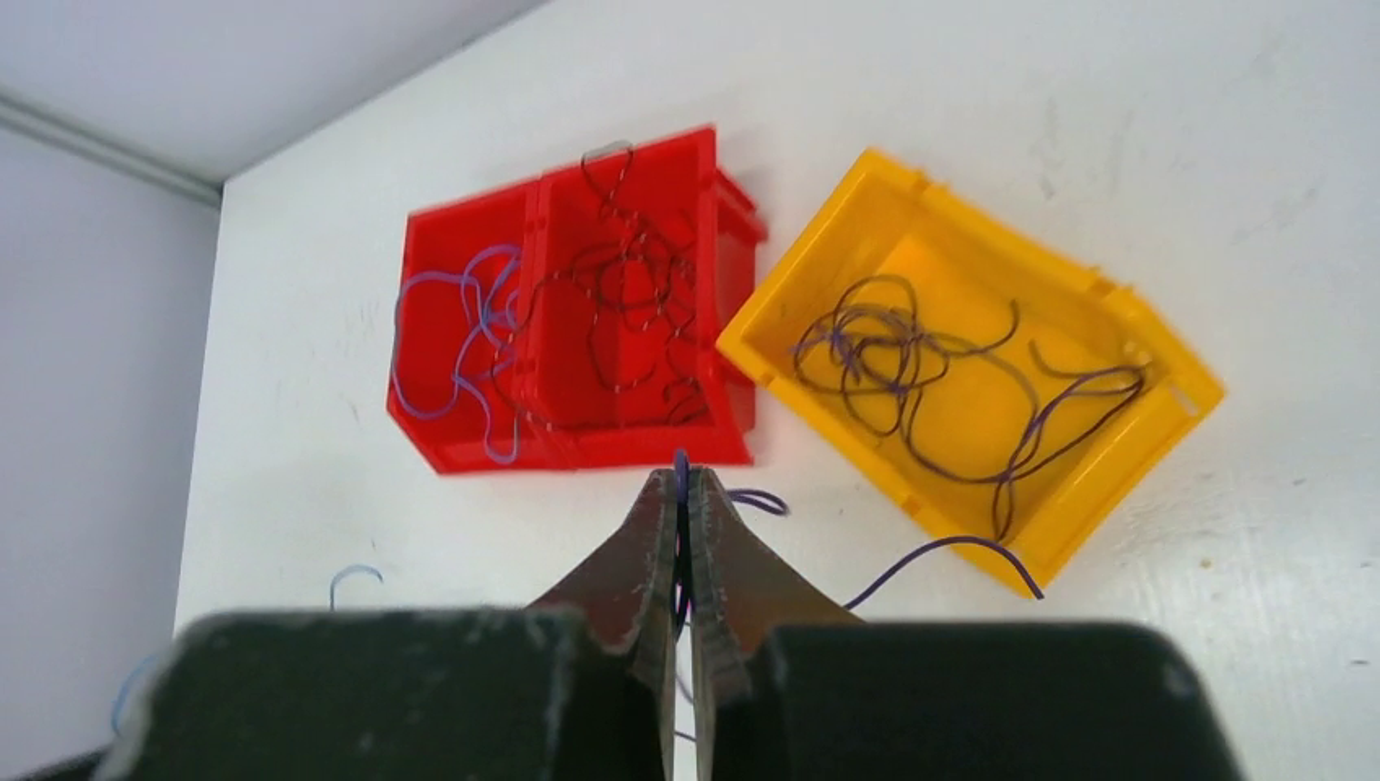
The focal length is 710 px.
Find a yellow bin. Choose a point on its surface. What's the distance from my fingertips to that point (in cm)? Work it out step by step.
Where the fingertips would meet: pixel (677, 474), depth ~ 14.9 cm
Yellow bin: pixel (894, 228), depth ~ 37.0 cm
Ahead = object depth - fingertip depth = 37.0 - 14.9 = 22.1 cm
Right of the fingertips ~ 11.2 cm
Down from the fingertips ~ -10.3 cm
Total distance = sqrt(ahead**2 + right**2 + down**2) = sqrt(22.1**2 + 11.2**2 + (-10.3)**2) = 26.8 cm
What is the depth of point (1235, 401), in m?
0.309
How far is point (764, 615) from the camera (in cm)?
7.5
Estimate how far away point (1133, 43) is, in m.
0.359
